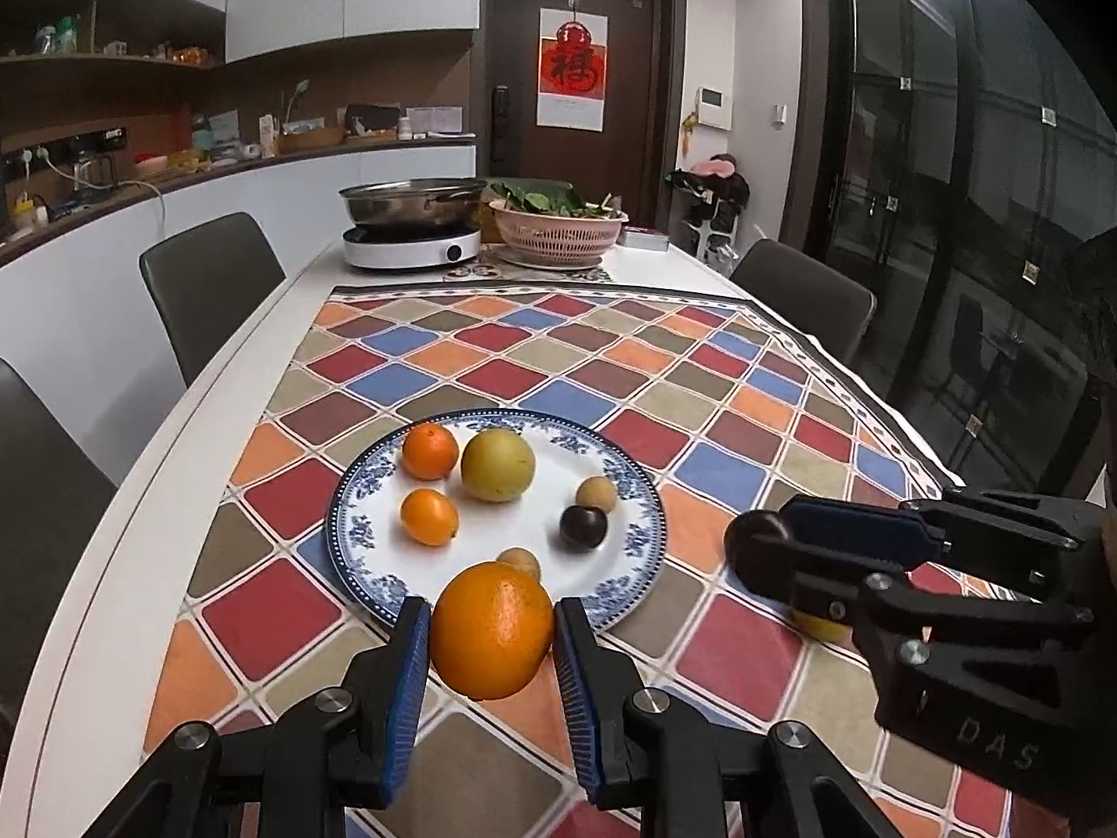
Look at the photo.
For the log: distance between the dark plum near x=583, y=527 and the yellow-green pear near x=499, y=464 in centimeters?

~7 cm

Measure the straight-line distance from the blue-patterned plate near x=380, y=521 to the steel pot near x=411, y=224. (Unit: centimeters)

~61 cm

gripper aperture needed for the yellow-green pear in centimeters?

~5 cm

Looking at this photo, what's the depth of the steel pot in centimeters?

~70 cm

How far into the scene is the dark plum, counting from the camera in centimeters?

~28 cm

